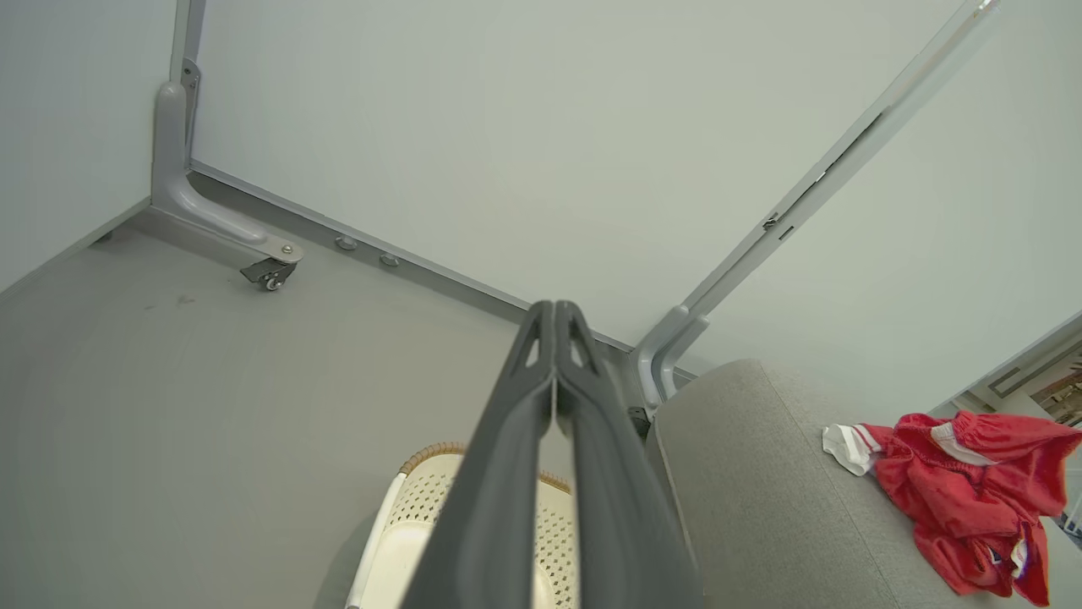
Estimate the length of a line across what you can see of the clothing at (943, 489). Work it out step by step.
Real size ≈ 16.3 cm
Endpoints: (932, 565), (955, 417)
Size in pixels = √((955 - 932)² + (565 - 417)²) = 150 px
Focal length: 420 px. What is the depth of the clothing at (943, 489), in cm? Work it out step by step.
Depth = focal length × real size / size in pixels = 420 × 16.3 / 150 = 45.6 cm
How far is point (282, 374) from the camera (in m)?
0.58
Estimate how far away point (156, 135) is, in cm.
50.8
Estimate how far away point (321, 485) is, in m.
0.51
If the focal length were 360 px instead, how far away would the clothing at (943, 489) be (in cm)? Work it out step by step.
Depth = focal length × real size / size in pixels = 360 × 16.3 / 150 = 39.1 cm
